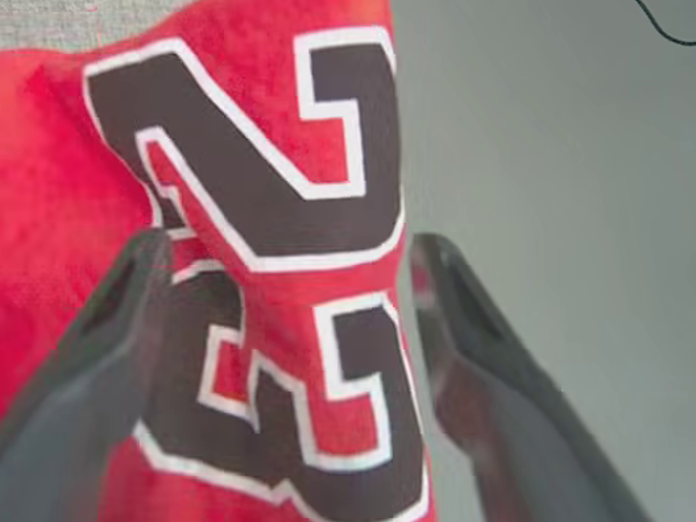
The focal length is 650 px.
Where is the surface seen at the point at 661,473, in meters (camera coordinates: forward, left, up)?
(0.846, -0.367, -0.250)

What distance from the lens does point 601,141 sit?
903 millimetres

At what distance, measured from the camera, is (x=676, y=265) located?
3.011 feet

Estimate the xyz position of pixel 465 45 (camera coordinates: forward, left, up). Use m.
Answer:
(0.837, -0.151, 0.278)

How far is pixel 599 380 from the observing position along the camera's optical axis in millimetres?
846

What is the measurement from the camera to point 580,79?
2.991ft

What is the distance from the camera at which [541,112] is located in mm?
864

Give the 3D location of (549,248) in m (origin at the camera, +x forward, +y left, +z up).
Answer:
(0.831, -0.242, 0.017)

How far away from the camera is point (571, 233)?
84.5 cm

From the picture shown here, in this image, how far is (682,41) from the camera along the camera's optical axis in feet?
3.362

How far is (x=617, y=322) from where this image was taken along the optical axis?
0.850 metres

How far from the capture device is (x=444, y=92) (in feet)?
2.664
